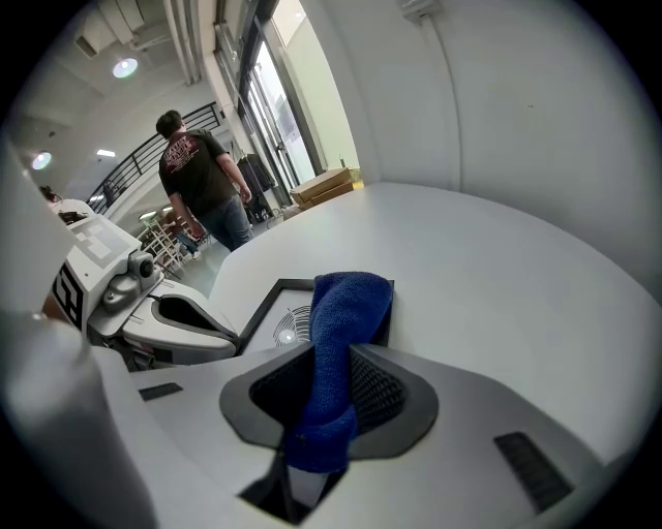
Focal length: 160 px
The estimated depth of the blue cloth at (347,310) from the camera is 11 cm.
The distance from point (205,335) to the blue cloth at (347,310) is 13 cm.
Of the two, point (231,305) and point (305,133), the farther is point (305,133).
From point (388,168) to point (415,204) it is 28 cm.
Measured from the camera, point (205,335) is 11 cm away.
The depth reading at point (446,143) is 28 cm.
